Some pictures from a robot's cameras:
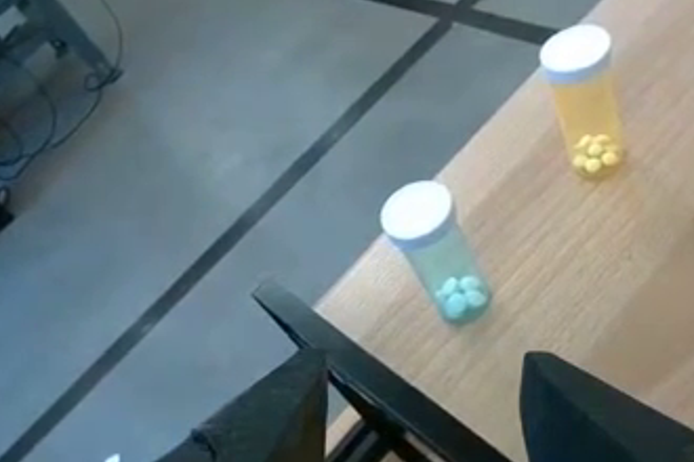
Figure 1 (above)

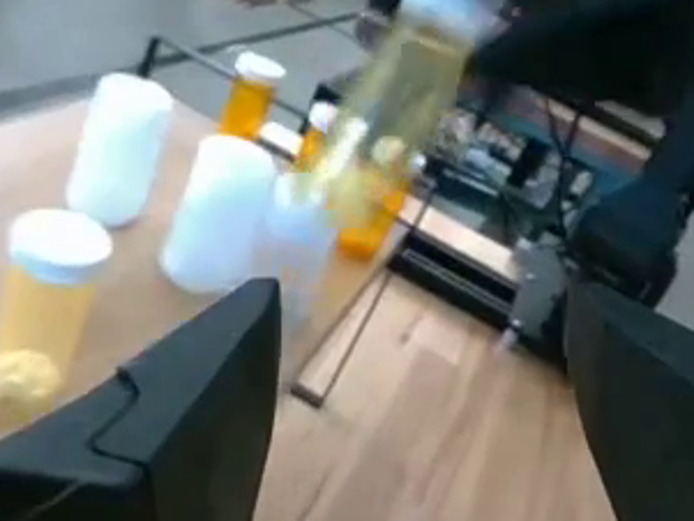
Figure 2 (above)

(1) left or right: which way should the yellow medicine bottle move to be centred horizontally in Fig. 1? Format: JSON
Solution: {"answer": "left"}
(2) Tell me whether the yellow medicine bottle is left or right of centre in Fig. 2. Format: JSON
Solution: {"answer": "left"}
